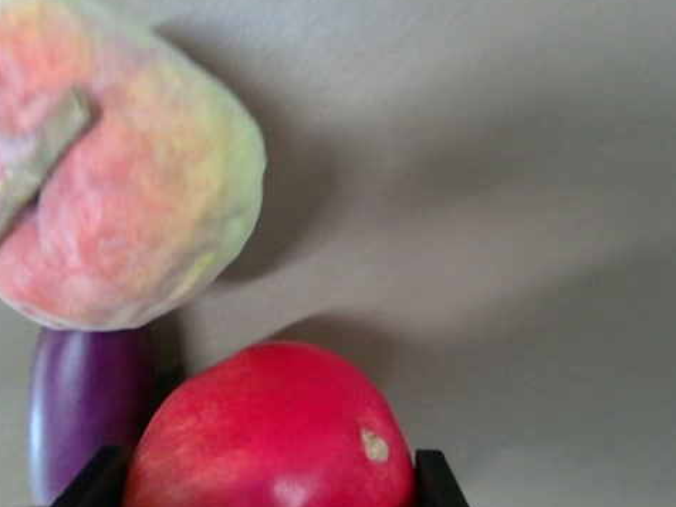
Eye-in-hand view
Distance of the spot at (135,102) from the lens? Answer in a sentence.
It's about 106 mm away.
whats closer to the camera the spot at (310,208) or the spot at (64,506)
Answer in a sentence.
The spot at (64,506) sits closer.
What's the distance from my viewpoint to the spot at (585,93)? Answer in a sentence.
The camera is 152 mm from the spot at (585,93).
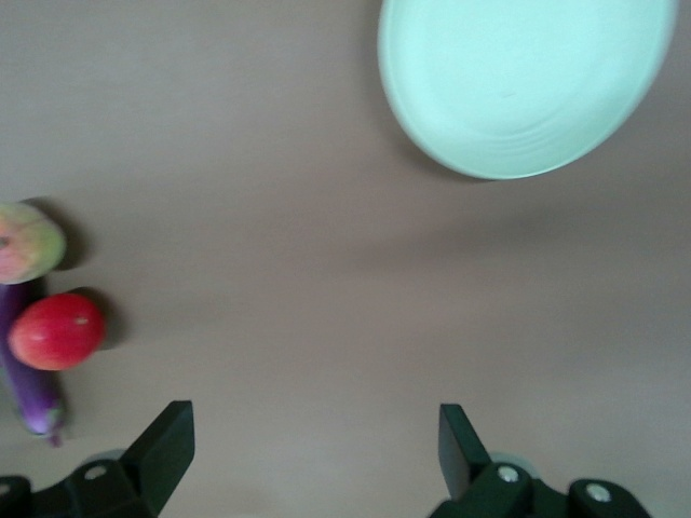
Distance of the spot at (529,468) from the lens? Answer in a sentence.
It's about 547 mm away.
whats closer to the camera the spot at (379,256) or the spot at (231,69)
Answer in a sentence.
The spot at (231,69) sits closer.
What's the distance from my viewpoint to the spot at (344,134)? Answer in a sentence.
The camera is 387 mm from the spot at (344,134).
